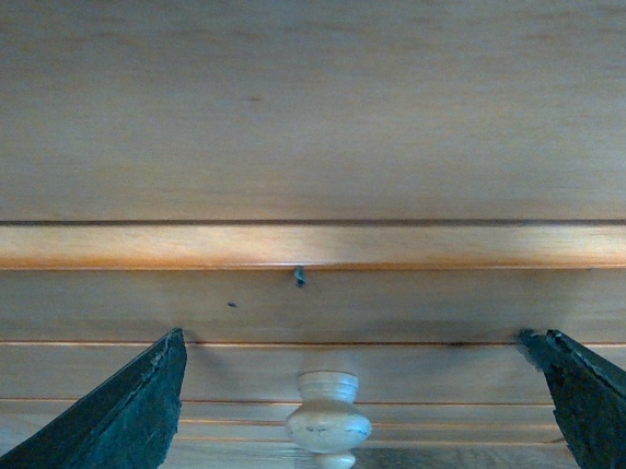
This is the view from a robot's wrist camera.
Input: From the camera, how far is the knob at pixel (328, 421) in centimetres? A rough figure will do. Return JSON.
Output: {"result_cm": 11}
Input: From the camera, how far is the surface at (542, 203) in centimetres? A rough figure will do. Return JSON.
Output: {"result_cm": 7}
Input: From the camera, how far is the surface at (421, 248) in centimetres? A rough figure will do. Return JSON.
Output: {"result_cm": 7}
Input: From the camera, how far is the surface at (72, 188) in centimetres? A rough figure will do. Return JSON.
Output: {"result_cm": 7}
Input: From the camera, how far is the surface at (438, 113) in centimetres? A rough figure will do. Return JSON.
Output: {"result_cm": 6}
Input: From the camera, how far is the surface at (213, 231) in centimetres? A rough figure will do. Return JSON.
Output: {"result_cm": 7}
